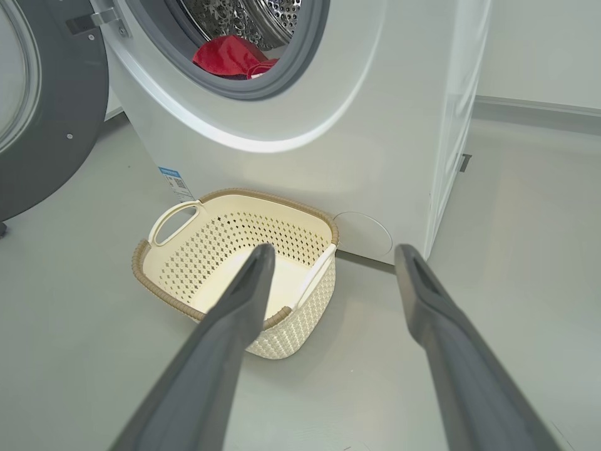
- the spot at pixel x=134, y=68 distance to camera (centimetres): 56.2
- the drum at x=248, y=16 depth value (centimetres): 76.6
- the red clothes at x=229, y=57 to the spot at pixel x=134, y=68 dist (centimetres): 17.5
- lens-to-red clothes at x=229, y=57 distance (centimetres): 52.8
- the spot at pixel x=299, y=133 range from camera (centimetres): 48.7
- estimated depth of the spot at pixel x=451, y=254 (centimetres): 60.5
